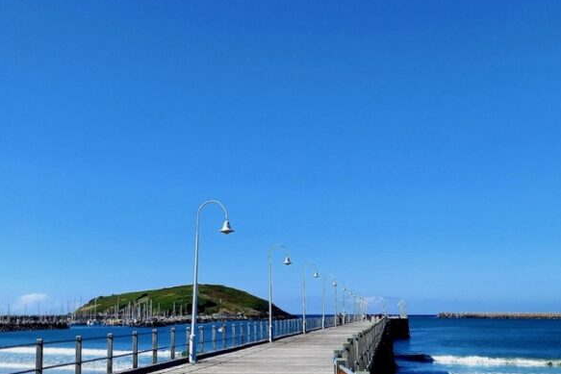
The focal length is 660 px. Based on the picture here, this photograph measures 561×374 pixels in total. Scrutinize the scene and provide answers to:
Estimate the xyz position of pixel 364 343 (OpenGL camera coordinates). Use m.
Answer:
(2.32, -4.41, -18.61)

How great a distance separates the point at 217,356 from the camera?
23.8 m

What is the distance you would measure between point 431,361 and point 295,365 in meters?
42.4

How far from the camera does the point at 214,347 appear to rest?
25115 millimetres

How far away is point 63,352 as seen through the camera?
62.0 metres

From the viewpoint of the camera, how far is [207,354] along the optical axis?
912 inches

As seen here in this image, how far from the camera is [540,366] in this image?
177 ft

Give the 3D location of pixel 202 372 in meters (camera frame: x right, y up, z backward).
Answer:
(-2.09, -4.99, -17.45)

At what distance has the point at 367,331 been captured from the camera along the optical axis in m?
24.1

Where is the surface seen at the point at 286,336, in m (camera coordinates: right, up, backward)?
(0.31, -9.08, -39.73)

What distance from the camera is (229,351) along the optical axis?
26238mm

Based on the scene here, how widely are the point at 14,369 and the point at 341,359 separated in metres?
35.7

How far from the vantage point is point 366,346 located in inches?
765

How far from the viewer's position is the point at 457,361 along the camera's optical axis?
60169 mm
